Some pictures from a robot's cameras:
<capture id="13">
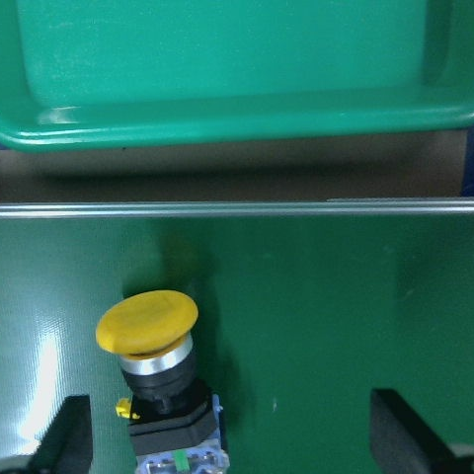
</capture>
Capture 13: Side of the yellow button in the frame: left.
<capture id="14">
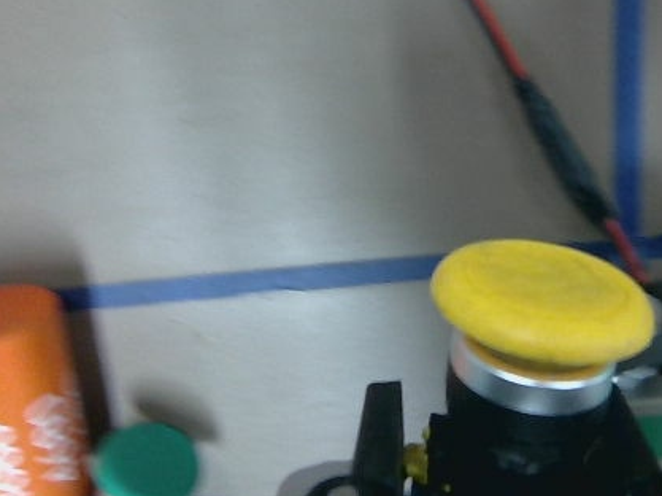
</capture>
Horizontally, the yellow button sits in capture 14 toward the right.
